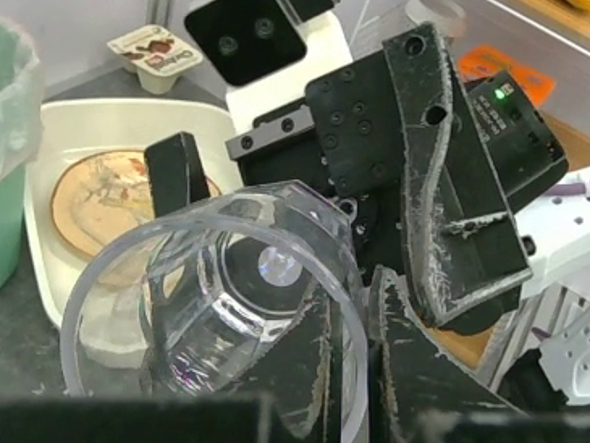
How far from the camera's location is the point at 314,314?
0.113m

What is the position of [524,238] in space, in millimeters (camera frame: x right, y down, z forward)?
(137, 10, 365)

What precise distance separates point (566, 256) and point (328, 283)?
0.297 m

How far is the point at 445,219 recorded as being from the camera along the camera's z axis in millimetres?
196

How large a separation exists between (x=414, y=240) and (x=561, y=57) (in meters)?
0.643

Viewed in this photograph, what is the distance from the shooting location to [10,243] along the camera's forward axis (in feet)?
2.097

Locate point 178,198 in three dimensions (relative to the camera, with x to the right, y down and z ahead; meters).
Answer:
(-0.045, -0.009, 0.254)

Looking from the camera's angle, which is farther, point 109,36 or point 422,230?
point 109,36

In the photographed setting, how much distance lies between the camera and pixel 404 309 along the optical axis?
0.115m

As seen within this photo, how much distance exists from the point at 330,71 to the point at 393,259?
8.0cm

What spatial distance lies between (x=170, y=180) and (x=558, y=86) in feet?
2.028

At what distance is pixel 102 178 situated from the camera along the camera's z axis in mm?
806

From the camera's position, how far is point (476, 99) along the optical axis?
30.2 cm

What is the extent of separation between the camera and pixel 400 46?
231 mm

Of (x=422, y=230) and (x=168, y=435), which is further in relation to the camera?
(x=422, y=230)

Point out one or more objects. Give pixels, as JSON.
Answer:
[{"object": "glass", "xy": [220, 327]}]

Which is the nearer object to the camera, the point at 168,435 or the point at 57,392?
the point at 168,435

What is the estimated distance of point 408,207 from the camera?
183mm
